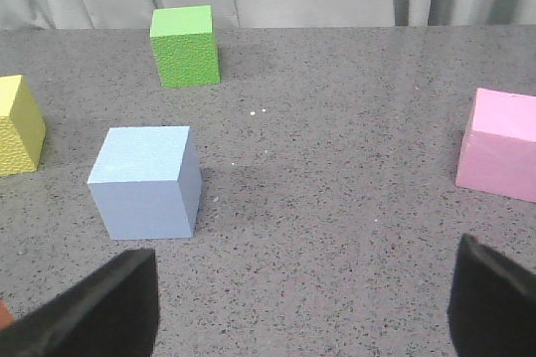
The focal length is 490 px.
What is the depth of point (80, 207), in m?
0.395
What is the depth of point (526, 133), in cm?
36.1
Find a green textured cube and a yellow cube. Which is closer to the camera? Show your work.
Green textured cube: at (183, 37), depth ≈ 48.6 cm
Yellow cube: at (13, 119), depth ≈ 39.6 cm
Compare the depths: 39.6 < 48.6
Closer to the camera: yellow cube
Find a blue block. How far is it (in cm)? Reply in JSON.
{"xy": [145, 179], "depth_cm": 32.9}
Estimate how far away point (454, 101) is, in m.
0.496
